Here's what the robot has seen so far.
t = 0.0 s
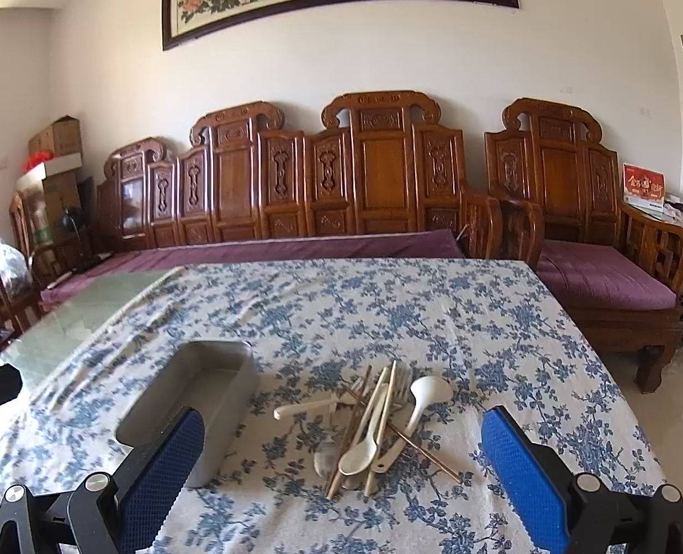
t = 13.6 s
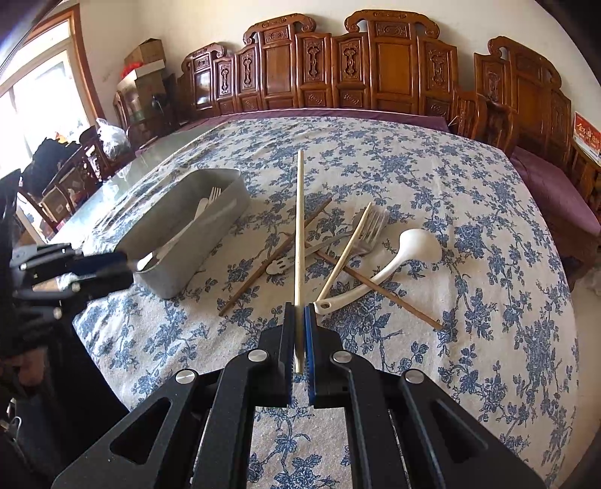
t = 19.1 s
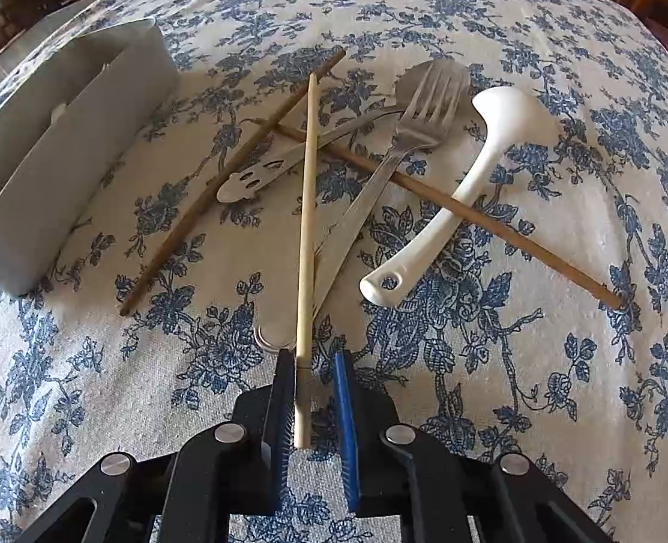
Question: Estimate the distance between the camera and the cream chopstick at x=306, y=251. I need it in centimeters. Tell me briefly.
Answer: Close to 14.6 centimeters.

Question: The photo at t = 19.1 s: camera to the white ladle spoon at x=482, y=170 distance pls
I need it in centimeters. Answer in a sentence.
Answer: It's 15.9 centimeters away.

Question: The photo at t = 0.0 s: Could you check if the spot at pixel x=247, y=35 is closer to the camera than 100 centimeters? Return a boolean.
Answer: false

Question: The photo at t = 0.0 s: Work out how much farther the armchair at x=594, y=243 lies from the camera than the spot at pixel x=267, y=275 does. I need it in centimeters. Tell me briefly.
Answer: Close to 43.0 centimeters.

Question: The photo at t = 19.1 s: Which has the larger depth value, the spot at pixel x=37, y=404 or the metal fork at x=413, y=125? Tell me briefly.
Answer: The metal fork at x=413, y=125, I'd say.

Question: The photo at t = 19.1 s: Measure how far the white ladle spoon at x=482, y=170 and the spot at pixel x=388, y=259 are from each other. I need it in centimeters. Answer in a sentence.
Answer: The distance is about 6.8 centimeters.

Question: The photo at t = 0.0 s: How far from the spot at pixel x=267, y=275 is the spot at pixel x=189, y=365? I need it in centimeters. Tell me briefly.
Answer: About 38.1 centimeters, straight-line.

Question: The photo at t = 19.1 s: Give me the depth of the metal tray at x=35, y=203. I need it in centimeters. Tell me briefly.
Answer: 14.1 centimeters, roughly.

